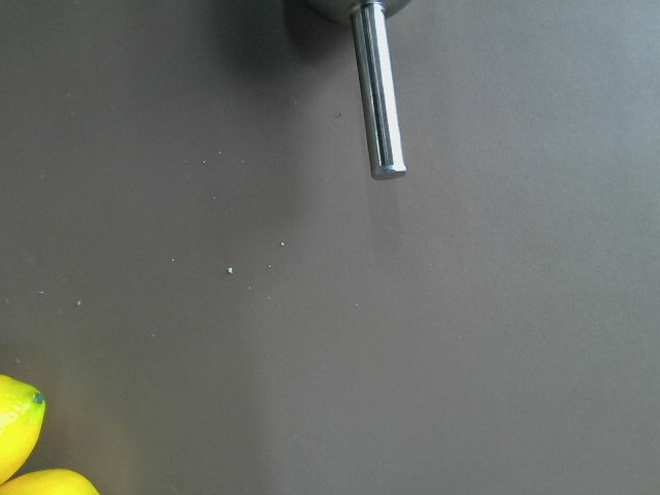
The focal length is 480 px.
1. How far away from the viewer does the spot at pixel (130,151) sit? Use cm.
approximately 30.0cm
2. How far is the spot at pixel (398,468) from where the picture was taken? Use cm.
approximately 30.4cm
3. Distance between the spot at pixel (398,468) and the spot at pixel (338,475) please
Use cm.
approximately 3.8cm
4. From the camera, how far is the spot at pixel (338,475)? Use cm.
approximately 30.4cm
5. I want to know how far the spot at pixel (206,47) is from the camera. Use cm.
approximately 29.9cm
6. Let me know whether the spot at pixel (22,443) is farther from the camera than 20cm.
yes
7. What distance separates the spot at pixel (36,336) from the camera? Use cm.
approximately 30.2cm
